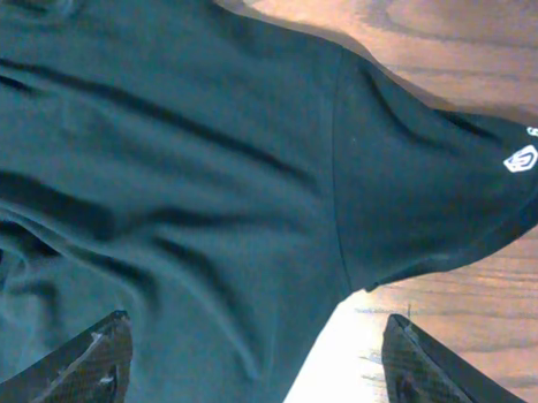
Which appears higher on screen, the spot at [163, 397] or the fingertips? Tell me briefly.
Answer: The fingertips are higher in the image.
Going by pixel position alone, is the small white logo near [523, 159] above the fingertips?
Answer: Yes.
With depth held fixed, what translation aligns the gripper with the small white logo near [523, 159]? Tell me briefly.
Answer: Approximately 167 mm right and 0 mm up.
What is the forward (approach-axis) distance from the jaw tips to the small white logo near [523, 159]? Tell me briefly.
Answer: Close to 155 mm.
